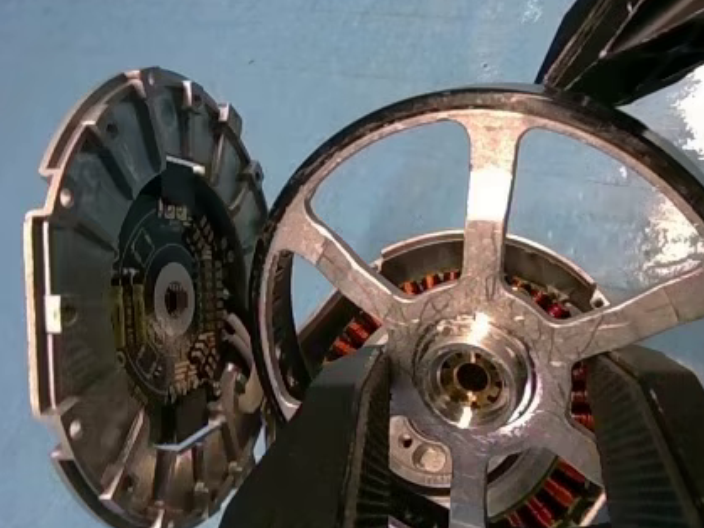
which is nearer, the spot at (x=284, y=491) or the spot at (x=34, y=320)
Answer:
The spot at (x=284, y=491)
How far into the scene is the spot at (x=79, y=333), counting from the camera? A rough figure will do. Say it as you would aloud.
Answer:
Eleven centimetres
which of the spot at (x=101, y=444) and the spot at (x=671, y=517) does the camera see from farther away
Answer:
The spot at (x=101, y=444)
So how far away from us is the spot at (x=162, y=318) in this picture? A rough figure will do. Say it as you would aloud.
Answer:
Fourteen centimetres
